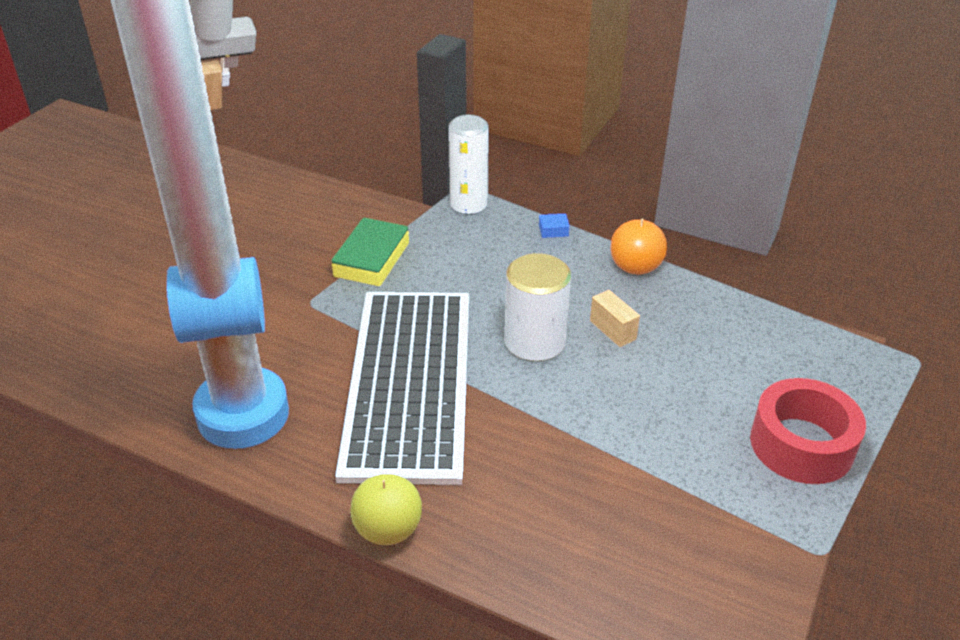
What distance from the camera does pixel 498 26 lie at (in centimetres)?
279.7

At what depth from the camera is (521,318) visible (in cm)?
108.8

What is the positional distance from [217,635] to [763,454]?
1.113 metres

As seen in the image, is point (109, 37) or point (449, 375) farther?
point (109, 37)

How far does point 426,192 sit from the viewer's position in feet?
8.335

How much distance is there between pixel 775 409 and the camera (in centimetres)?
103.0

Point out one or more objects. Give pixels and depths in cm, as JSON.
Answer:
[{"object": "can", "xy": [468, 164], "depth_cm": 130.3}]

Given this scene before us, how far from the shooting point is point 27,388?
1.092 meters

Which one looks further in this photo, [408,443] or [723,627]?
[408,443]

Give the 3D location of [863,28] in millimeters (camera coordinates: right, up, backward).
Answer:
(1481, 1126, -3672)

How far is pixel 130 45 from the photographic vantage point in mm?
754

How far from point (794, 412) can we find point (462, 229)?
0.520m

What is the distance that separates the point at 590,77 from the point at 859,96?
1070 mm

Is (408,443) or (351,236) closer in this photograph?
(408,443)

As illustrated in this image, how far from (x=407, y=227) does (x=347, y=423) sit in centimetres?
35.2

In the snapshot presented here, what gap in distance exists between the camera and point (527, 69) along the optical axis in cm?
283.8

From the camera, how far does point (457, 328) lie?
1.148 meters

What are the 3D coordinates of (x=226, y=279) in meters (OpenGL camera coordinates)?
(-0.242, 0.039, -0.907)
